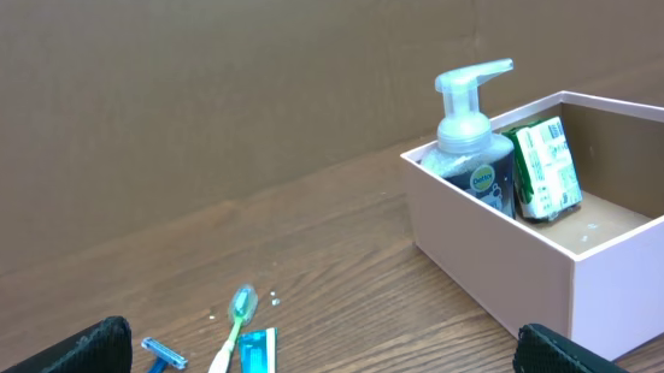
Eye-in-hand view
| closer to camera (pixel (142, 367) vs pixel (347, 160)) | pixel (142, 367) |
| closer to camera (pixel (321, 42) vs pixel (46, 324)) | pixel (46, 324) |
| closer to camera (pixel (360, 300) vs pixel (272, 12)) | pixel (360, 300) |
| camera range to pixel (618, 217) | 0.35 m |
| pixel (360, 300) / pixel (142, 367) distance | 0.20 m |
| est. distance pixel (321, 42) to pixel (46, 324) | 0.48 m |
